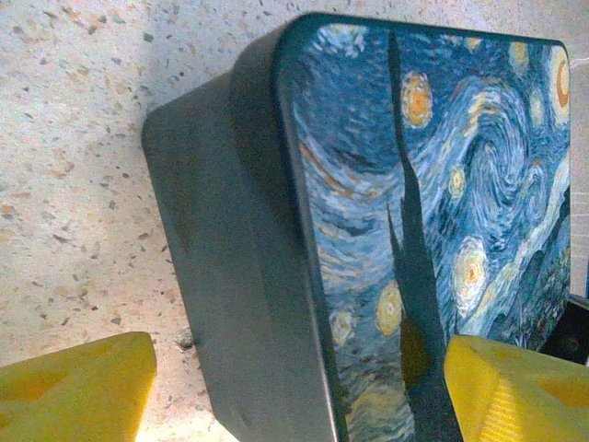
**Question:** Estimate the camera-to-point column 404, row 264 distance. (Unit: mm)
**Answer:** Somewhere near 85 mm.

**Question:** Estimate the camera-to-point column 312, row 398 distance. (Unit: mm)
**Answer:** Somewhere near 77 mm.

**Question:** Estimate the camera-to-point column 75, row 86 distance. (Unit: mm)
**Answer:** Somewhere near 103 mm.

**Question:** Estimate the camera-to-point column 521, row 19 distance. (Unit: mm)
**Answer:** Somewhere near 322 mm.

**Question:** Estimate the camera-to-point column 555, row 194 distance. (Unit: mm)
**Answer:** Somewhere near 155 mm.

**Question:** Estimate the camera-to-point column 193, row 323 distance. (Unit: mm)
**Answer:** Somewhere near 124 mm.

